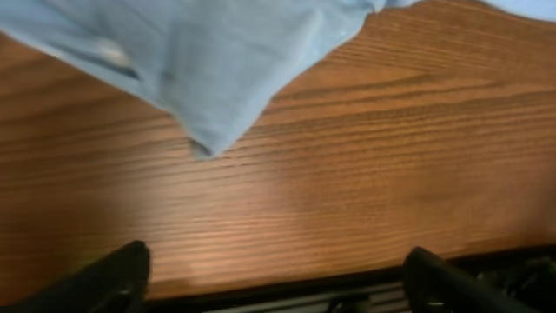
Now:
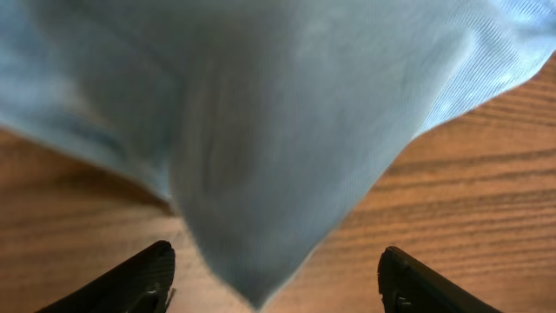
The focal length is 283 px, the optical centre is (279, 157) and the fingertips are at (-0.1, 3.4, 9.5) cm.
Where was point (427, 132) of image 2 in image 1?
[313, 70]
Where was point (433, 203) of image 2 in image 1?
[326, 118]
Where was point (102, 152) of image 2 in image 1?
[122, 79]
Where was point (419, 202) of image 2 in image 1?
[317, 117]
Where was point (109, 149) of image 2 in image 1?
[128, 77]
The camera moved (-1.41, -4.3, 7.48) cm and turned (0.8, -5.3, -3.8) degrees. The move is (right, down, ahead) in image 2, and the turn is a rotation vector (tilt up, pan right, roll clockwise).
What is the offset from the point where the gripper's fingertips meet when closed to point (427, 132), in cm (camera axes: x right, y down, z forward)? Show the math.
Match in image 1: (313, 70)
Lens distortion: small
Without the rotation = (313, 70) rotated by (-0.8, 5.3, 3.8) degrees = (345, 76)
Disparity in x = 345 - 427 = -82 px
Pixels from centre = 345 - 279 = 66 px
Depth = (focal length * move right - pixels from centre * move ahead) / disparity = (283 * (-1.41) - 66 * 7.48) / (-82) = (-399.03 - 493.68) / (-82) = -892.71 / (-82) = 10.9 cm
Right of the camera = (x - centre x) * depth / focal length = (427 - 279) * 10.9 / 283 = 5.7 cm
Down from the camera = (y - centre y) * depth / focal length = (132 - 157) * 10.9 / 283 = -1.0 cm
From the fingertips = (right, down, depth) - fingertips = (5.7, -1.0, 10.9) - (-0.1, 3.4, 9.5) = (5.8, -4.4, 1.4) cm
If I closed now, would that point be between the fingertips? no
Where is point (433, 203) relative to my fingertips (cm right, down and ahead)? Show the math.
Match in image 1: (326, 118)
Lens distortion: small
Without the rotation = (326, 118) rotated by (-0.8, 5.3, 3.8) degrees = (356, 125)
Disparity in y = 125 - 203 = -78 px
Pixels from centre = 125 - 157 = -32 px
Depth = (focal length * move down - pixels from centre * move ahead) / disparity = (283 * (-4.3) - (-32) * 7.48) / (-78) = (-1216.9 - (-239.36)) / (-78) = -977.54 / (-78) = 12.5 cm
Right of the camera: about 6.9 cm
Down from the camera: about 2.1 cm
From the fingertips = (right, down, depth) - fingertips = (6.9, 2.1, 12.5) - (-0.1, 3.4, 9.5) = (7.0, -1.3, 3.0) cm
If I closed now, would that point be between the fingertips? no
